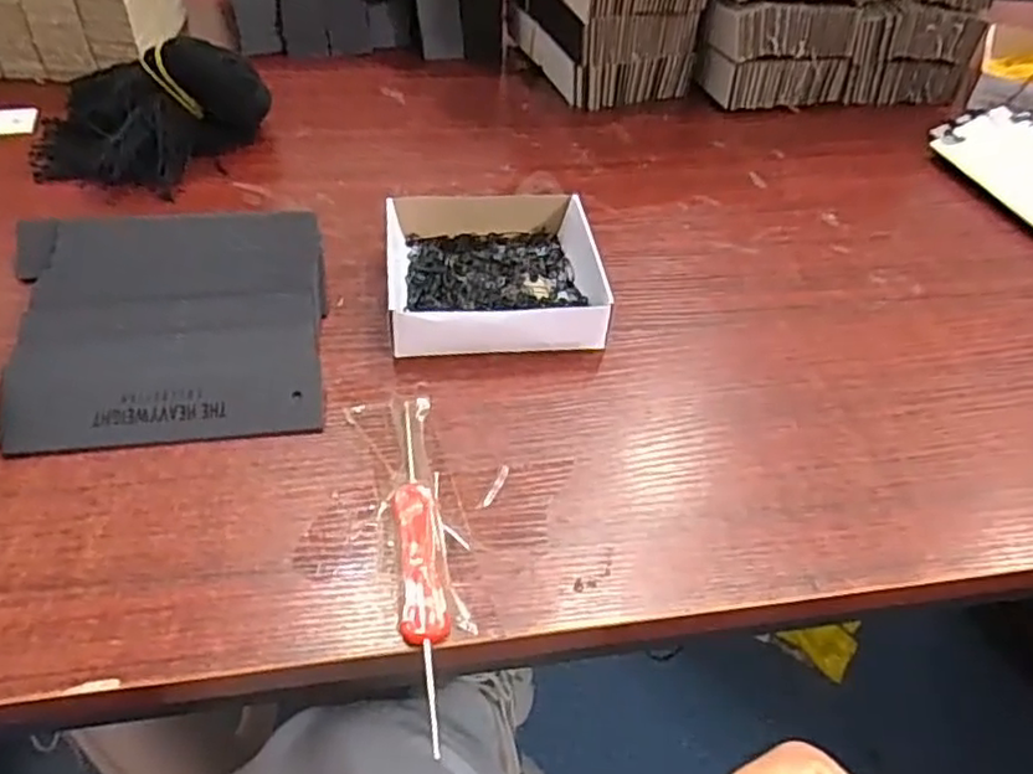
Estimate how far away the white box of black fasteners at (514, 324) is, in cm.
40.1
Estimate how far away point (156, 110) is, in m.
0.436
